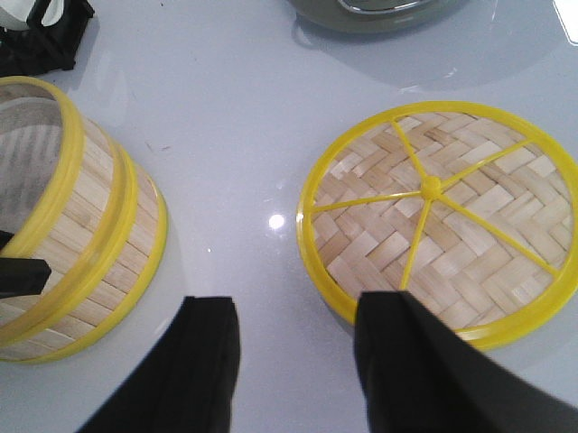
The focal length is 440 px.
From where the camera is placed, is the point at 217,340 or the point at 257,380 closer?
the point at 217,340

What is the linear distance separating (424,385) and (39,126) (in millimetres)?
424

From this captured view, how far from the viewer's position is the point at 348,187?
0.369 m

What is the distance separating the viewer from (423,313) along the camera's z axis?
93mm

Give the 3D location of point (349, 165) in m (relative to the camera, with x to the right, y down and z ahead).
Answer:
(0.055, -0.035, 0.382)

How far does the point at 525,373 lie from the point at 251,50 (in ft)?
1.403

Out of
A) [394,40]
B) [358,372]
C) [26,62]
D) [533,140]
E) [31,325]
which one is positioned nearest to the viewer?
[358,372]

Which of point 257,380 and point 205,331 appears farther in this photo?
point 257,380

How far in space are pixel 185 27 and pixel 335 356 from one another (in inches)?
18.23

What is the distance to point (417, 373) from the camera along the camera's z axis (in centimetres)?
7.9

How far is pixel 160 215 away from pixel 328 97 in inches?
8.19

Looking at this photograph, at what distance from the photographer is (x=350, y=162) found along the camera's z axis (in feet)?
1.262

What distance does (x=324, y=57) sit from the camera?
0.496 meters

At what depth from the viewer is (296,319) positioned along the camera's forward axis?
0.355 meters

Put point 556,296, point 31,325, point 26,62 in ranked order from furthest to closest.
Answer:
point 26,62 > point 31,325 > point 556,296

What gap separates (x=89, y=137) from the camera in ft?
1.128

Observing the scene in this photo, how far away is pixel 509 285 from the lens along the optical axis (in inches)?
11.91

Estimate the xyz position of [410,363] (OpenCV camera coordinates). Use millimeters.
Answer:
(23, 29, 81)

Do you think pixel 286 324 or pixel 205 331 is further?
pixel 286 324

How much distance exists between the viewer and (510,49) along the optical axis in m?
0.437

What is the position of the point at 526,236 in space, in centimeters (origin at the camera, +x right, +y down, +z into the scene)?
(16.7, 2.1, 31.2)

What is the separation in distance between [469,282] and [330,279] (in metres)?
0.097

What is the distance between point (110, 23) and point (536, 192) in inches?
23.14
